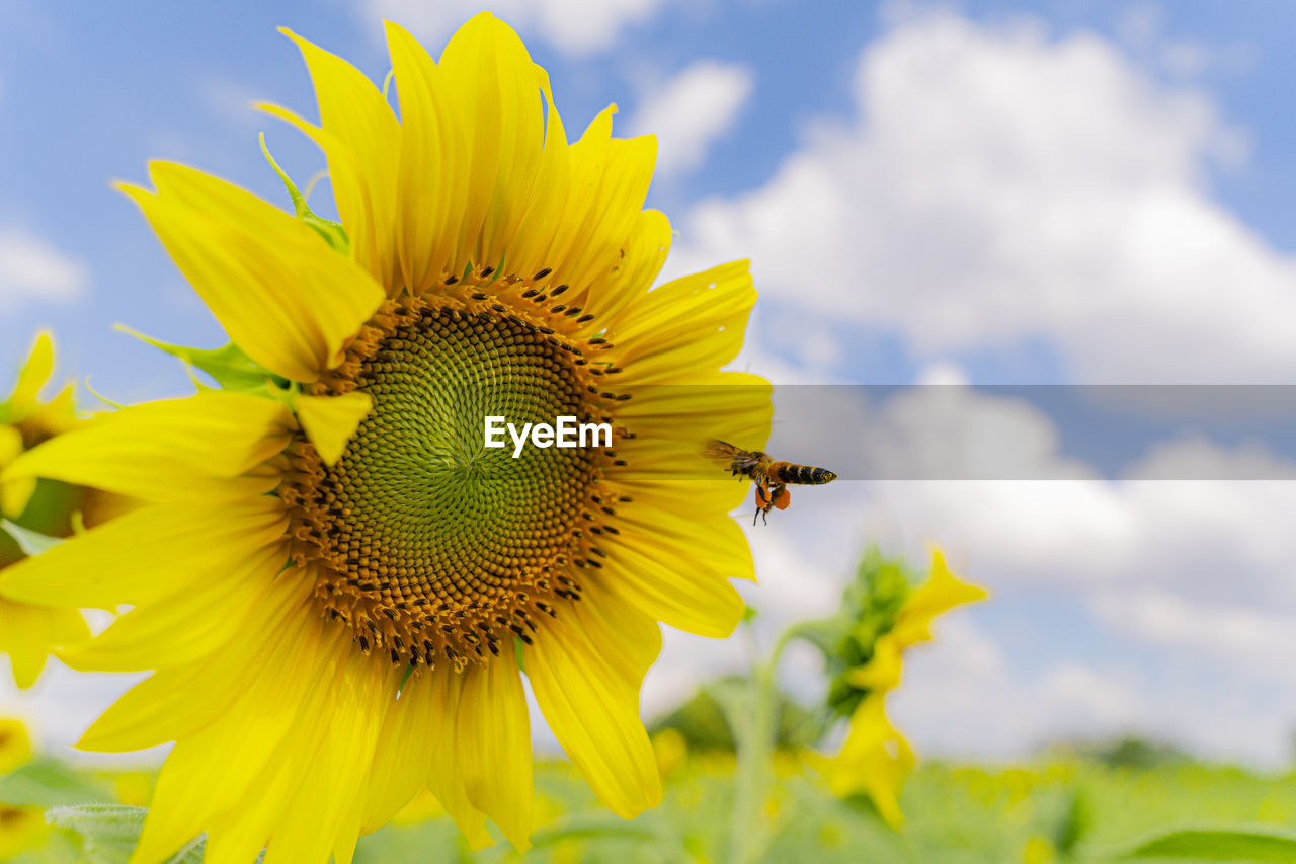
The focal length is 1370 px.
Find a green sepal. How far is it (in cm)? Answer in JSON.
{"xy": [218, 364], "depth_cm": 30.9}
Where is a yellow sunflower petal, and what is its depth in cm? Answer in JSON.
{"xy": [425, 165], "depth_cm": 32.6}
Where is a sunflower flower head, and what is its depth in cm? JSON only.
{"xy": [879, 671], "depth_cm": 58.0}
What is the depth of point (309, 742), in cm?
32.6
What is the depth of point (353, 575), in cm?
34.8
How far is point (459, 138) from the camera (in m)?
0.331
